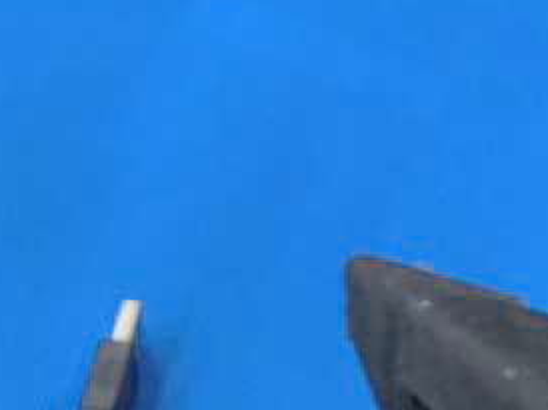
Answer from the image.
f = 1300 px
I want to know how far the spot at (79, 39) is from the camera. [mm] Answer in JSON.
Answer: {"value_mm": 325}
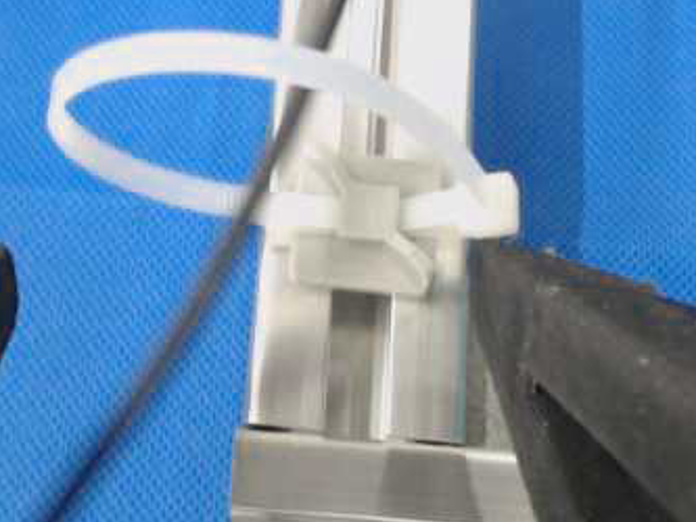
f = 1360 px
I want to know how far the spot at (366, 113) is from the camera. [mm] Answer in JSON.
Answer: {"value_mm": 200}
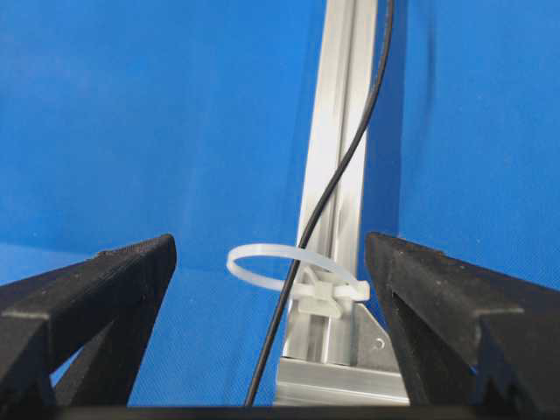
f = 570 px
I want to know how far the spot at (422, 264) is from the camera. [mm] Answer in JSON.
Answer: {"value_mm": 115}
